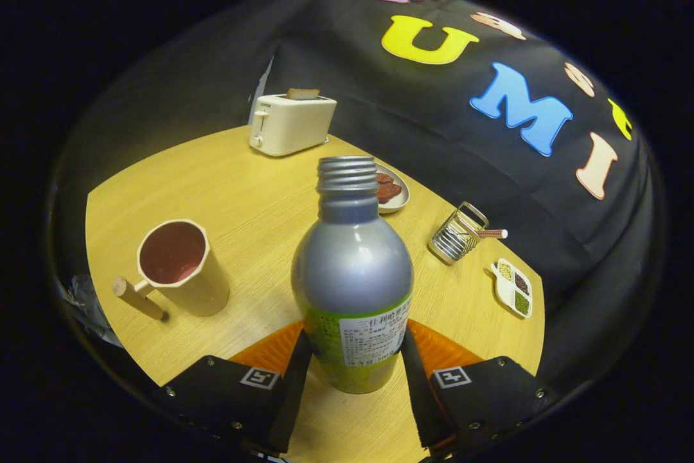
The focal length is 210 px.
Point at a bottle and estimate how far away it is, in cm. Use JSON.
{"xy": [352, 276], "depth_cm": 8.1}
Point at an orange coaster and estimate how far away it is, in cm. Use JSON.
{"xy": [441, 347], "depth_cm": 9.9}
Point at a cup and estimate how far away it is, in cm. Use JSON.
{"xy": [182, 267], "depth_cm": 19.6}
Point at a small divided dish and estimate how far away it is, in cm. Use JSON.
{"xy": [513, 287], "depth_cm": 37.5}
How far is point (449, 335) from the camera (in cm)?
27.6
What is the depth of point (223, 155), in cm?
42.8
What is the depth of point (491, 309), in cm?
33.3
